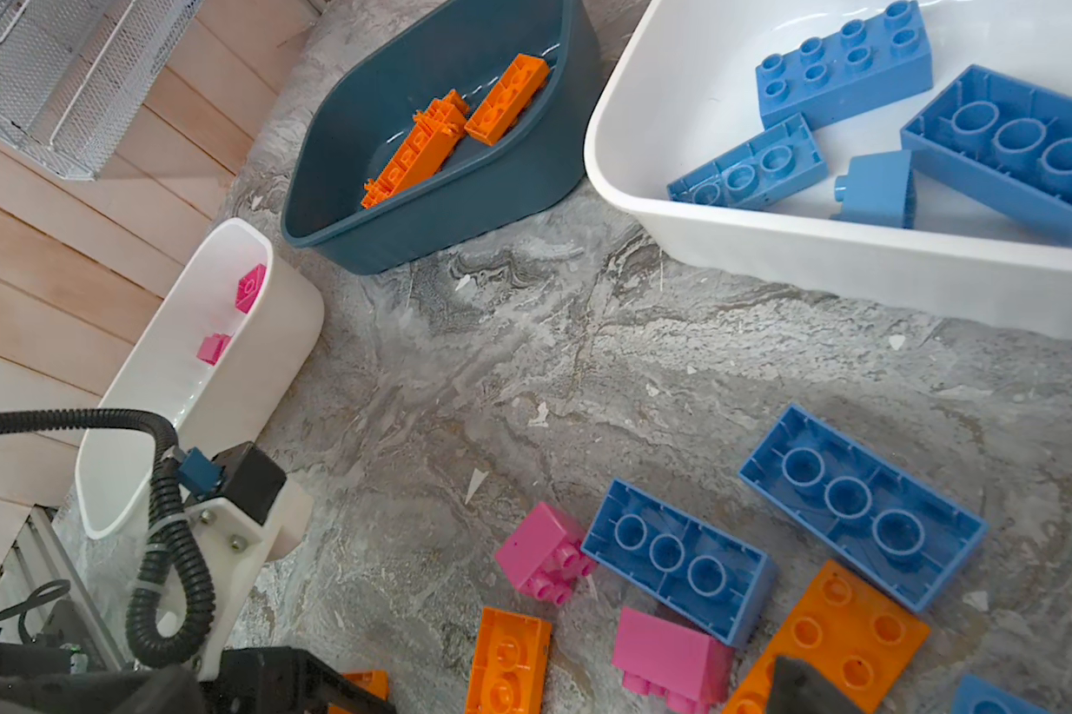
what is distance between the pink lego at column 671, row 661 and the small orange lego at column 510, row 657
It's about 0.083 meters.
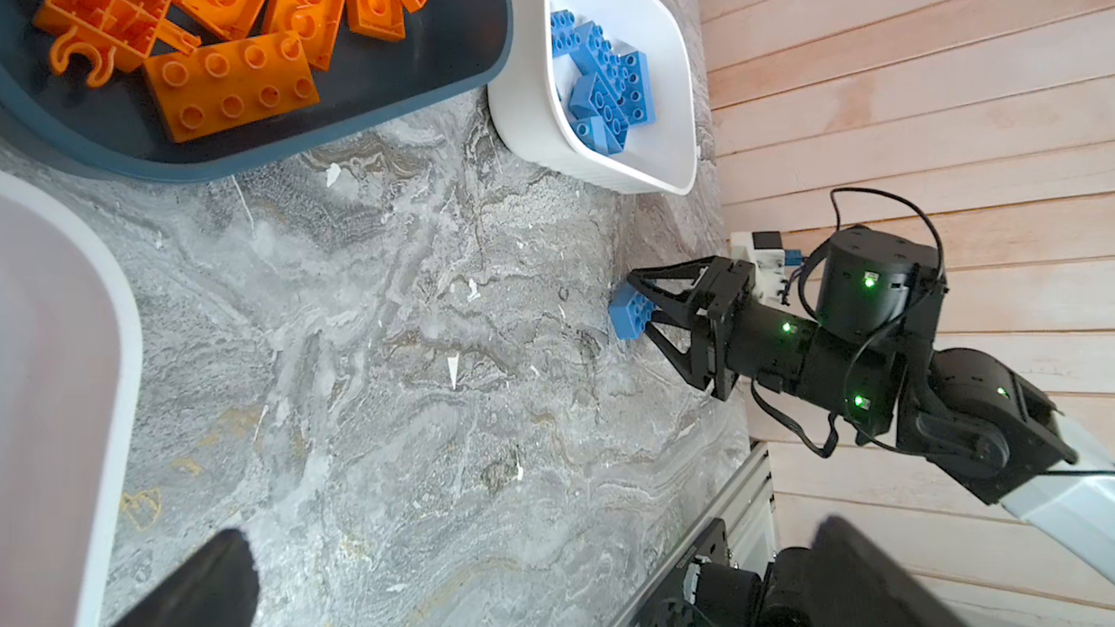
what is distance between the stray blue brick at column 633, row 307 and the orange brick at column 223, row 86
It's about 0.373 meters.
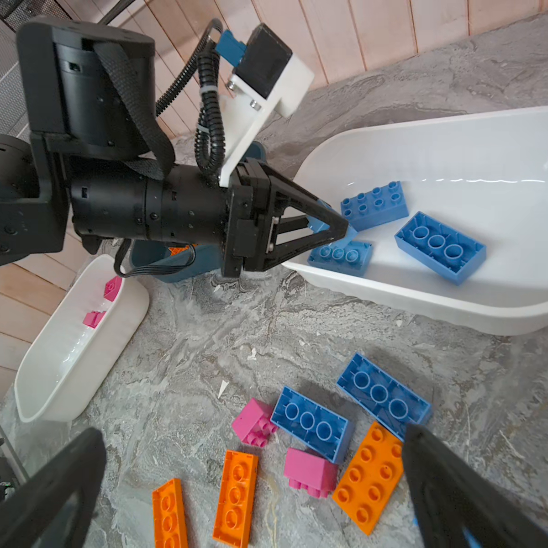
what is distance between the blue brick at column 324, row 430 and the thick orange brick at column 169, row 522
It's about 0.179 meters.
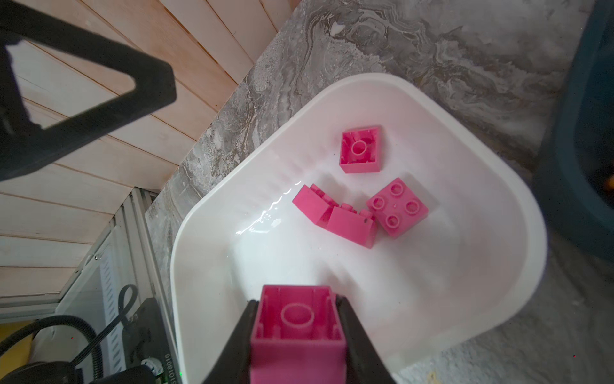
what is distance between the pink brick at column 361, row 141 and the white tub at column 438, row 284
It's about 0.115 meters.
